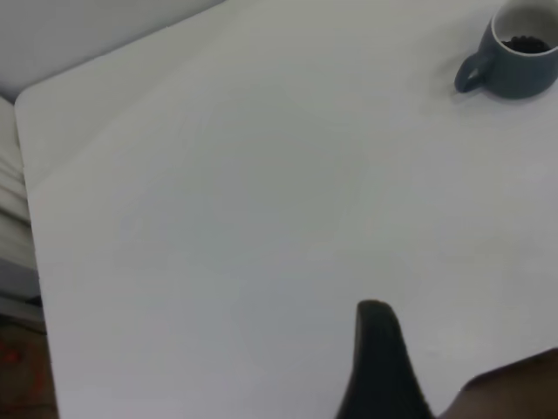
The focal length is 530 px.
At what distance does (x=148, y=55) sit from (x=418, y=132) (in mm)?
385

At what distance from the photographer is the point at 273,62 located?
700 millimetres

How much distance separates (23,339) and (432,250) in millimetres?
1339

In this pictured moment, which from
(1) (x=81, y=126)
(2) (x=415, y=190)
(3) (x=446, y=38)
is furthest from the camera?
(1) (x=81, y=126)

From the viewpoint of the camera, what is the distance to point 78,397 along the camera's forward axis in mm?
611

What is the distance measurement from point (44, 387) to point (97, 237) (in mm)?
998

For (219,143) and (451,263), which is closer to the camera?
(451,263)

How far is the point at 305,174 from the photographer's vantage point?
64.1cm

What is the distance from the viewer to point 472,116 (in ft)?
2.039

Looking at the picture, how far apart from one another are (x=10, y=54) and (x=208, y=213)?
350mm

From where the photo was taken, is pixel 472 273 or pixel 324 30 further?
pixel 324 30

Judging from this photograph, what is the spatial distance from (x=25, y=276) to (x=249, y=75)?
1.604ft

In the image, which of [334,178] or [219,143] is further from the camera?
[219,143]

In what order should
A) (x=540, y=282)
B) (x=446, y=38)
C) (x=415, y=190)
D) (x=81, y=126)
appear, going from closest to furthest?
(x=540, y=282)
(x=415, y=190)
(x=446, y=38)
(x=81, y=126)

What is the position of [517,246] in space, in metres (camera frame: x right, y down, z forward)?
(0.244, 0.032, 0.566)

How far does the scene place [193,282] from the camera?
2.055ft

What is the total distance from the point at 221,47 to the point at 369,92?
0.699 feet

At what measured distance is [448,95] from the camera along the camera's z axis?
2.087 ft

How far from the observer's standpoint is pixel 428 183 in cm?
60.7

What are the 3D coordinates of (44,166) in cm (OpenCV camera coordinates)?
(-32.3, -6.7, 72.4)

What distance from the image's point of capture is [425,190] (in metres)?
0.605

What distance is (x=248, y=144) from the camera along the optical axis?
26.36 inches

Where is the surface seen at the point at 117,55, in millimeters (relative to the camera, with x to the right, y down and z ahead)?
(-235, -225, 756)
